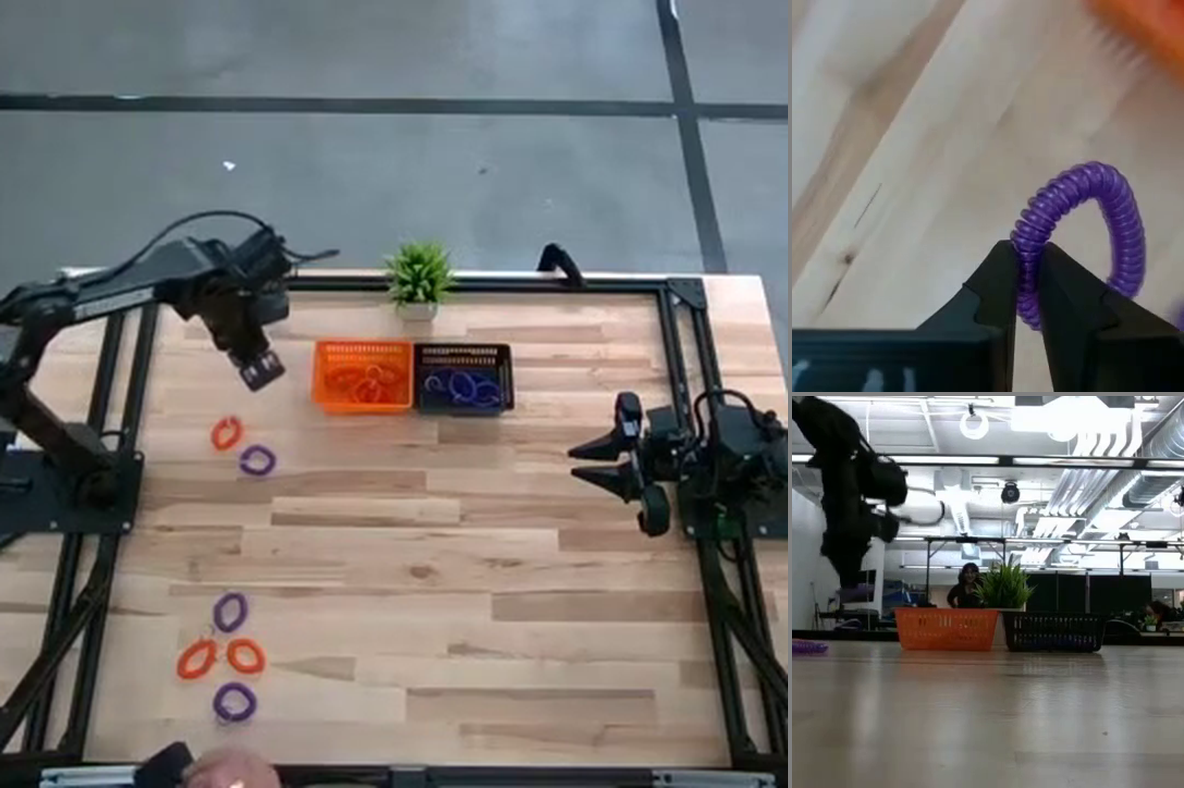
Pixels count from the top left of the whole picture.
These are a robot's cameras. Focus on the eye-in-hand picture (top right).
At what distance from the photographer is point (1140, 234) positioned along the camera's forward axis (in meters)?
0.106

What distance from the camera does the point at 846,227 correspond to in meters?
0.192

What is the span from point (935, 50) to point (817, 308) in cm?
15.6

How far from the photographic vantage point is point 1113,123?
0.581 ft

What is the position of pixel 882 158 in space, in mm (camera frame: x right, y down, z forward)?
(-54, -19, 183)

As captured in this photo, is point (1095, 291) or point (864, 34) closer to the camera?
point (1095, 291)

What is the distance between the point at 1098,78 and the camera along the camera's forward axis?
0.173 metres

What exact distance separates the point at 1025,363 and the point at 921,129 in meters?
0.147

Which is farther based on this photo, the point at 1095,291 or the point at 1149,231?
the point at 1149,231

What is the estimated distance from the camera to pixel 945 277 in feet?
0.644

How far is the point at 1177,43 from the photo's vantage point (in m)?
0.142

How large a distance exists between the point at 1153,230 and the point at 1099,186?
0.108 meters

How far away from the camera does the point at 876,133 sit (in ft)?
0.592

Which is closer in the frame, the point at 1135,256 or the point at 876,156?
the point at 1135,256

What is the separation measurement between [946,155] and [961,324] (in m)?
0.131

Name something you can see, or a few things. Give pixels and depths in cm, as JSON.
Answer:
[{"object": "purple spring keychain", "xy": [1121, 223], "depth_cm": 10.5}]

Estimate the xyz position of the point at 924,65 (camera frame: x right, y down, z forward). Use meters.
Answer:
(-0.031, -0.064, 0.174)

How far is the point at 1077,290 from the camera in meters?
0.073
